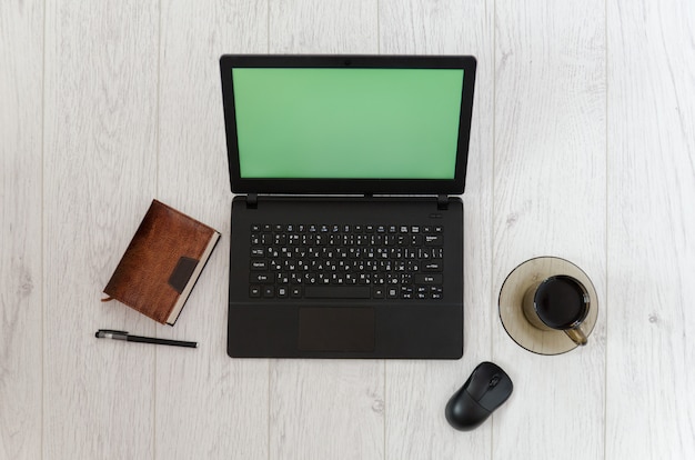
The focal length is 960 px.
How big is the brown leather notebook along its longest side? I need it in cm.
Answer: 16cm
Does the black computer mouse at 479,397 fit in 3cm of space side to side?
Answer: no
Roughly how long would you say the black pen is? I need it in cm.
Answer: 15cm
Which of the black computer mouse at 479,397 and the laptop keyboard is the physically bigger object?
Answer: the laptop keyboard
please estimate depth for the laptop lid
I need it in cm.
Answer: 134cm
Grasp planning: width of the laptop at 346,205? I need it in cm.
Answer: 33cm
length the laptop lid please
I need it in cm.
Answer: 34cm
